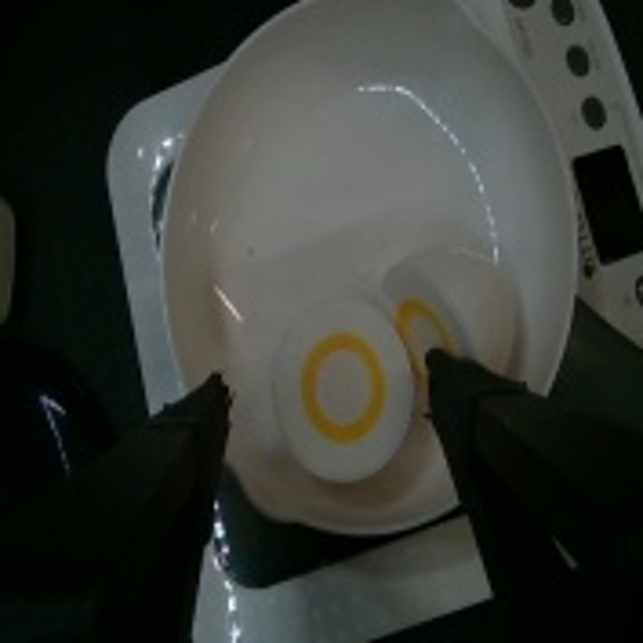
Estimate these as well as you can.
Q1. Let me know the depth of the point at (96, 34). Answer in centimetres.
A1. About 26 cm.

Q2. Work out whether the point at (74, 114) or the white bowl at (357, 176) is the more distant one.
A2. The point at (74, 114).

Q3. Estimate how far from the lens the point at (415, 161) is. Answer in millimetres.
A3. About 186 mm.

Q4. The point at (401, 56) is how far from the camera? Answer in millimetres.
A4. About 183 mm.

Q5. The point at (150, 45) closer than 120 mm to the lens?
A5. No.

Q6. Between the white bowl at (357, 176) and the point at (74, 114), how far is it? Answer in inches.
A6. About 6 in.

